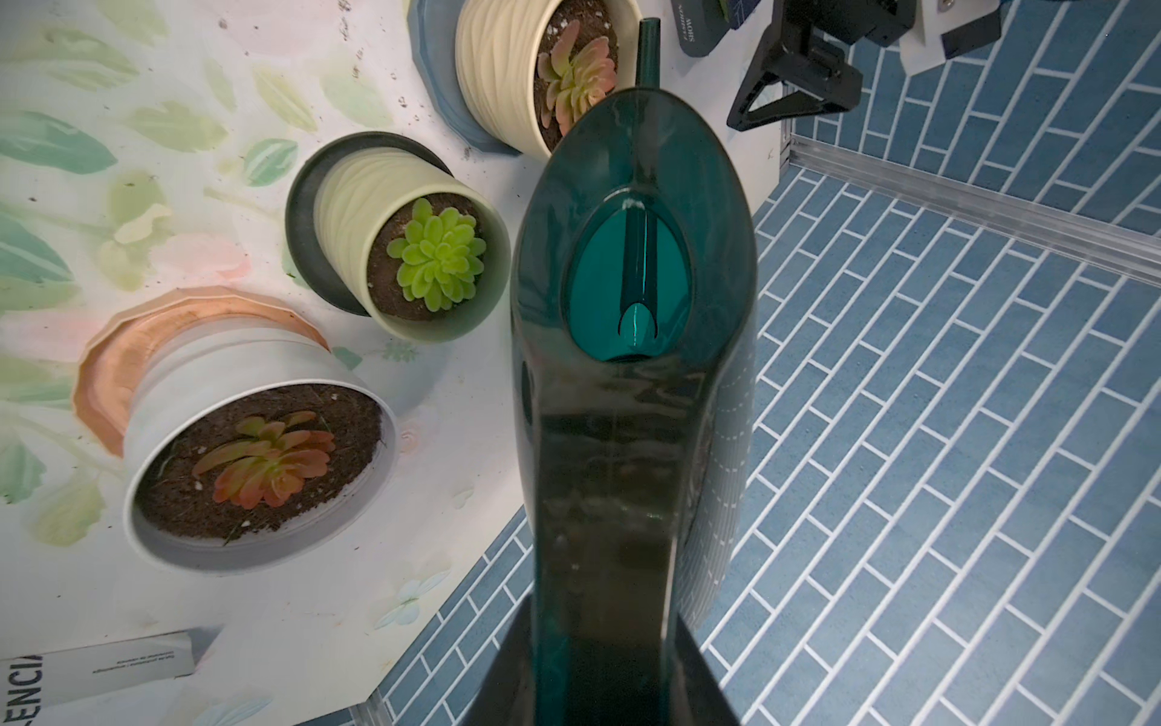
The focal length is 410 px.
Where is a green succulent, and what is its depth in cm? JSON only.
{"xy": [437, 248], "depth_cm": 26.0}
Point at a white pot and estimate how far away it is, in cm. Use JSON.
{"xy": [231, 359], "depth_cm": 21.7}
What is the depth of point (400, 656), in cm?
70.4
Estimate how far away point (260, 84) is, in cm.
23.7
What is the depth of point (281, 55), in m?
0.237
